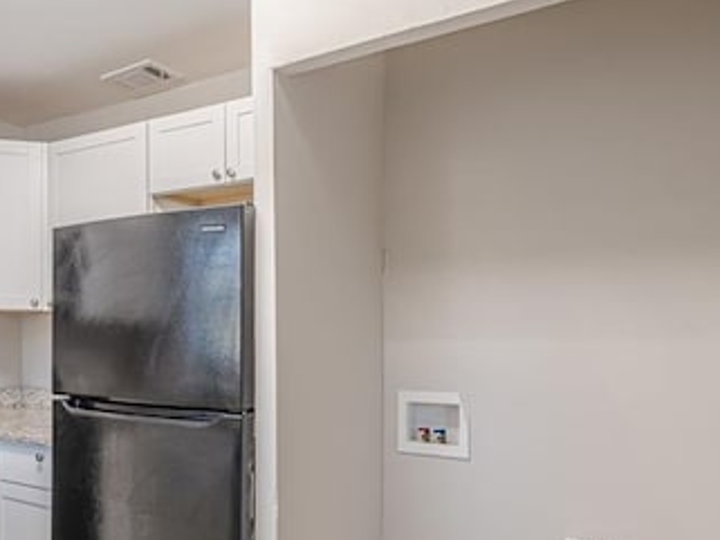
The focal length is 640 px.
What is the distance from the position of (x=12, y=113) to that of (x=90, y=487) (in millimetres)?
2193

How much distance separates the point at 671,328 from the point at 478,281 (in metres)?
0.57

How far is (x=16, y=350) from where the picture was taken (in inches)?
122

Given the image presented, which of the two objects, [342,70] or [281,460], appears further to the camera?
[342,70]

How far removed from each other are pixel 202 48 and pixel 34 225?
1073mm

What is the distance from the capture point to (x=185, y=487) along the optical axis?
5.38ft

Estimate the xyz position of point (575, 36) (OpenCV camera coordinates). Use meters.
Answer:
(0.64, -0.71, 2.16)

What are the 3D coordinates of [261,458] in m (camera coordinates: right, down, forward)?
(-0.27, 0.50, 1.64)

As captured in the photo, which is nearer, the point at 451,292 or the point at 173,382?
the point at 173,382

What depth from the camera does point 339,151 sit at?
2072 millimetres

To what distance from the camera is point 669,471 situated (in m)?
1.93

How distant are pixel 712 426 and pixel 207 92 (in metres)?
2.27

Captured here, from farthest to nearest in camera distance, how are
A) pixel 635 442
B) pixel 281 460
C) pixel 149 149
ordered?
pixel 149 149 > pixel 635 442 > pixel 281 460

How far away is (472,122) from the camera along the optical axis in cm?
228

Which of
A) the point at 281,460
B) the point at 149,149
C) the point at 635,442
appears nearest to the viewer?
the point at 281,460

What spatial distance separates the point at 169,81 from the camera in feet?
9.31

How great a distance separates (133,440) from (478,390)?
1134mm

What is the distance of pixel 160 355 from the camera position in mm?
1714

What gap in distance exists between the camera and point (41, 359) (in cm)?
307

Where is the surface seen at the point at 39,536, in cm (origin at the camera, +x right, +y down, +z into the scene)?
(-120, 99, 217)

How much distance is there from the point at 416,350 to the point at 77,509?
4.06ft

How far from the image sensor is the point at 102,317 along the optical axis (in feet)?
5.97
